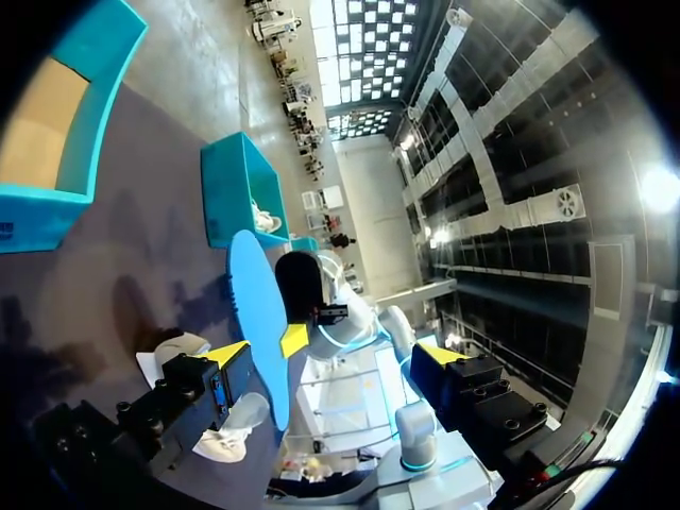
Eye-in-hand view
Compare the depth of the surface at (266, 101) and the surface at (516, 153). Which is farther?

The surface at (266, 101) is the more distant one.

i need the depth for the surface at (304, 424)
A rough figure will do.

2.6 meters from the camera.

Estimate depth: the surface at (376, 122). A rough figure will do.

7.6 meters.

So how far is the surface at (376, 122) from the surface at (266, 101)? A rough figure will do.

They're about 4.9 meters apart.

